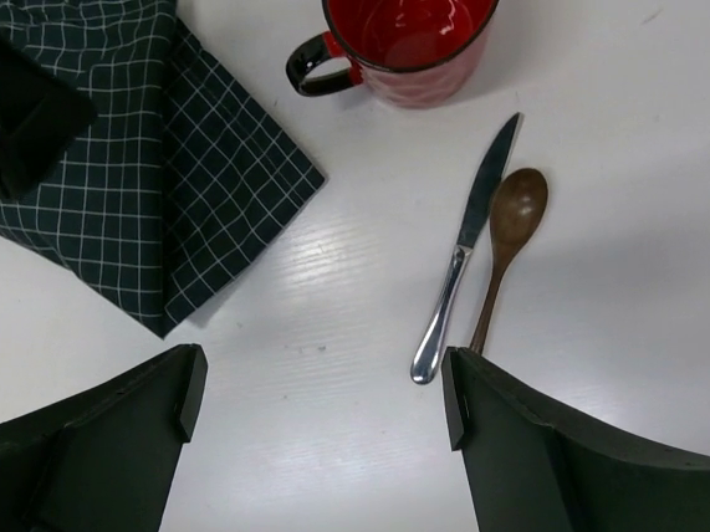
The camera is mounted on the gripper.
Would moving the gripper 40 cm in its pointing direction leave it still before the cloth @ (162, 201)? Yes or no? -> No.
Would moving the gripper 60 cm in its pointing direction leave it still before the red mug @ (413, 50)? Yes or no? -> No.
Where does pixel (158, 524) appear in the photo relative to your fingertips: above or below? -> Below.
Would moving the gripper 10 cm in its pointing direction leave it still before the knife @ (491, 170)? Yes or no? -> Yes.
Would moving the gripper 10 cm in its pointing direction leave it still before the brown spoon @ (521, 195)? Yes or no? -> Yes.
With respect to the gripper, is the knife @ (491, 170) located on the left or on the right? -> Right.
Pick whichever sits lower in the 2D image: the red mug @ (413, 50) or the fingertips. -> The fingertips.
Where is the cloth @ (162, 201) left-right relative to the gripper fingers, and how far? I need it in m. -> Left 0.119 m.
